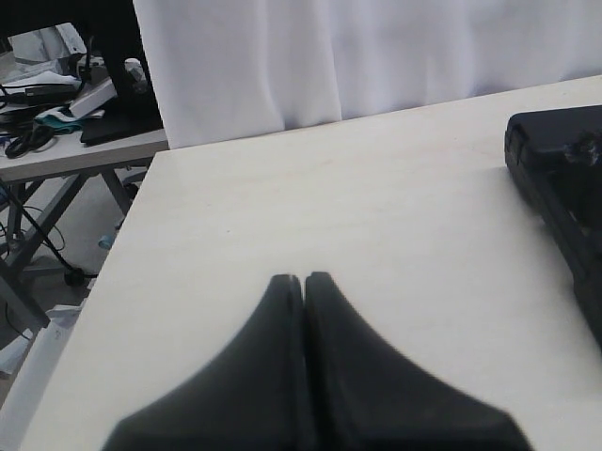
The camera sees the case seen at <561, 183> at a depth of 392 millimeters.
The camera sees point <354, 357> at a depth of 75 millimeters.
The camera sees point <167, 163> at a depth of 655 millimeters.
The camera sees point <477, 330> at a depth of 332 millimeters.
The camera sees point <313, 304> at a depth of 97 millimeters.
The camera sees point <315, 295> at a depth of 102 millimeters.
